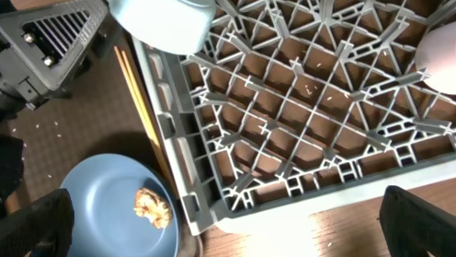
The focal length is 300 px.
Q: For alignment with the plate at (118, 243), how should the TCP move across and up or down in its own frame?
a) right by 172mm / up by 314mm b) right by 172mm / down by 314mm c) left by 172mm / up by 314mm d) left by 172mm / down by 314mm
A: d
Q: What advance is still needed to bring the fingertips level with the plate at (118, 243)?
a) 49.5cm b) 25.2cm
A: b
